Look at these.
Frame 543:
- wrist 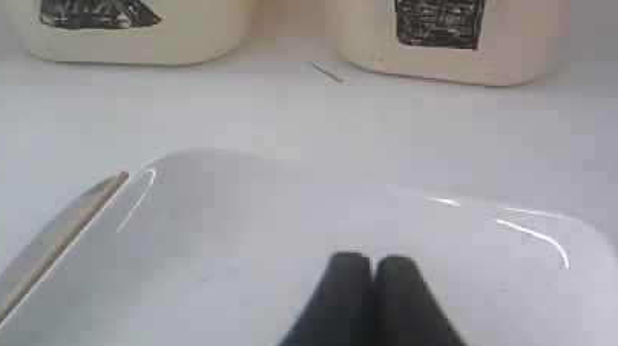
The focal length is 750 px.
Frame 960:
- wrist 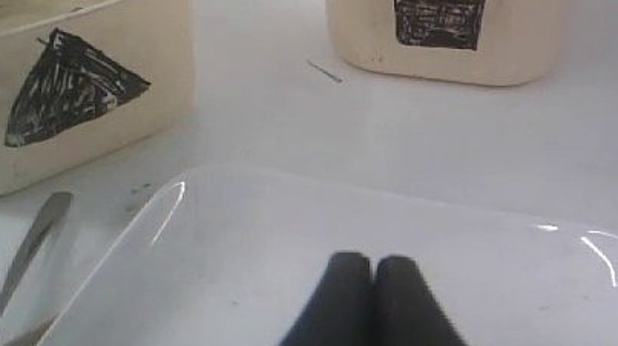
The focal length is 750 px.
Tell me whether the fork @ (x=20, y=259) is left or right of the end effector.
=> left
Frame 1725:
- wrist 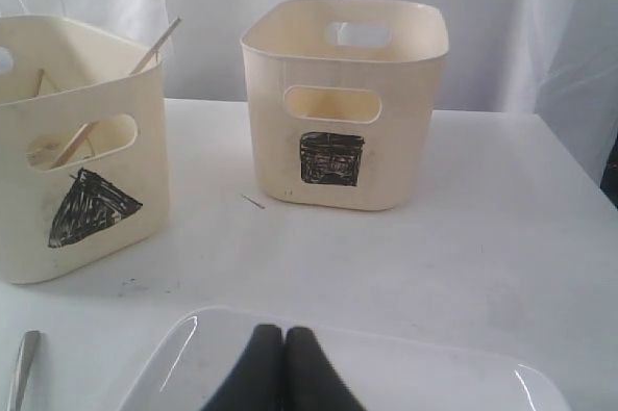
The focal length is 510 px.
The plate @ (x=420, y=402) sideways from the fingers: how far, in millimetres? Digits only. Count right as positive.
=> 87
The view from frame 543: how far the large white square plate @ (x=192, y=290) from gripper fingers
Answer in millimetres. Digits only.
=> 272
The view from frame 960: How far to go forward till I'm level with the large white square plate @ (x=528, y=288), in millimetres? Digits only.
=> 213
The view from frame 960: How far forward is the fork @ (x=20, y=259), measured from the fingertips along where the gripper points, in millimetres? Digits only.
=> 234
